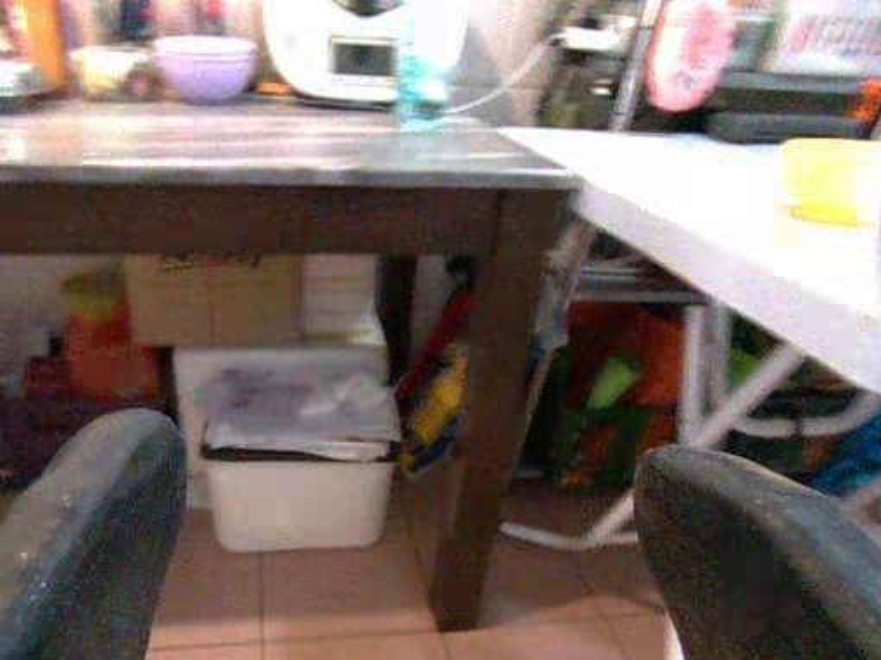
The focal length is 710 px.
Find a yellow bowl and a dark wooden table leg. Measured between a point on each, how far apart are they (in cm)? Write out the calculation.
Yellow bowl: at (833, 177), depth ~ 56.3 cm
Dark wooden table leg: at (510, 275), depth ~ 79.5 cm
Difference across the image ~ 21.5 cm
Depth difference = 79.5 - 56.3 = 23.2 cm
Total distance = sqrt(difference across the image**2 + depth difference**2) = sqrt(21.5**2 + 23.2**2) = 31.6 cm
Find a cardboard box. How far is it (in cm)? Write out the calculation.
Position in the image: (196, 292)
Edges: (130, 300), (301, 300)
Span in the image = 301 - 130 = 171 px
Actual span ~ 28.9 cm
Distance from the camera = focal length * actual span / span in the image = 710 * 28.9 / 171 = 120.0 cm
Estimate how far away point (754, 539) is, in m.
0.08
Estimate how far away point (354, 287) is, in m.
1.28
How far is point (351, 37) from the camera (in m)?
1.00
